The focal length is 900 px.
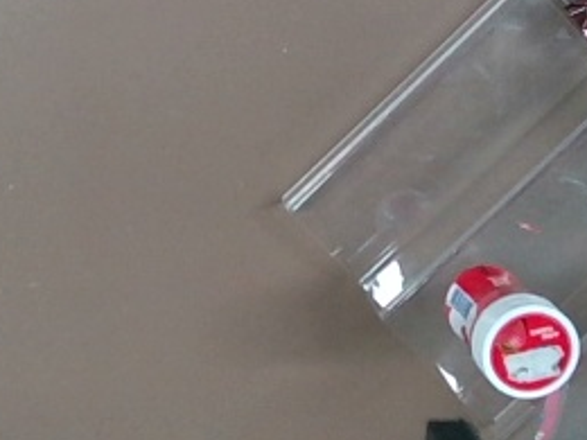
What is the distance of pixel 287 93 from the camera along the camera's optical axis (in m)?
0.613

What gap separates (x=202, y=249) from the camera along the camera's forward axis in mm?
632

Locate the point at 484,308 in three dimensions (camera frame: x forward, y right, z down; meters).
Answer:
(0.474, 0.097, 0.044)

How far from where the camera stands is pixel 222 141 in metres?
0.617

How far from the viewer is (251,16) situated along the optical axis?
600mm

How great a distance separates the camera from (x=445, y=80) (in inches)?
24.17

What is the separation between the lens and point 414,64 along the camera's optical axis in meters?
0.613

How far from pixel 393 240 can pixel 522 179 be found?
0.321 feet

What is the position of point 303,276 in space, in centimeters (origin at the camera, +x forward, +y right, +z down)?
(63.9, 0.7, 3.9)

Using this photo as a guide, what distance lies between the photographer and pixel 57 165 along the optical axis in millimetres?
614

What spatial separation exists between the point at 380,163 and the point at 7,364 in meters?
0.301

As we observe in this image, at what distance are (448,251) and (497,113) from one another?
10.1 cm

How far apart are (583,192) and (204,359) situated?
0.290 m

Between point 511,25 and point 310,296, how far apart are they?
0.232m

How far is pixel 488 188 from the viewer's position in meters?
0.632

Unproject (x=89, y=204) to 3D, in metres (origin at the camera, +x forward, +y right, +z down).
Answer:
(0.622, -0.143, -0.011)

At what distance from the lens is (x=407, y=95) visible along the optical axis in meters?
0.614

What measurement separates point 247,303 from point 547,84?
25.8cm
